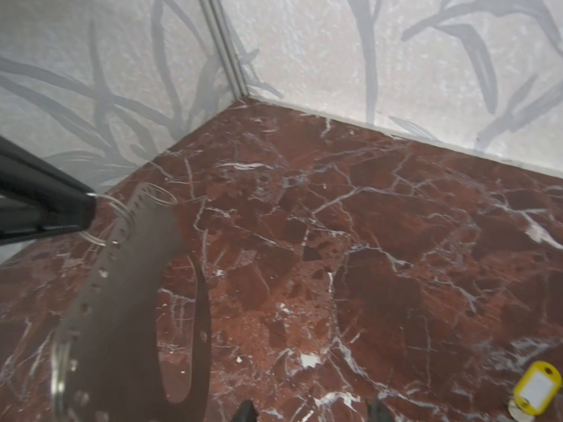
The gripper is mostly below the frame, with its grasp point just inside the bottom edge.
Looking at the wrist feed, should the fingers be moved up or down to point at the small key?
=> down
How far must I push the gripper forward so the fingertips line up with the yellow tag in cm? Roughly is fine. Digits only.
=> 11
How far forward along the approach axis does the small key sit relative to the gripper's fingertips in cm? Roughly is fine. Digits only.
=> 9
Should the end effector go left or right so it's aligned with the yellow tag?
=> right
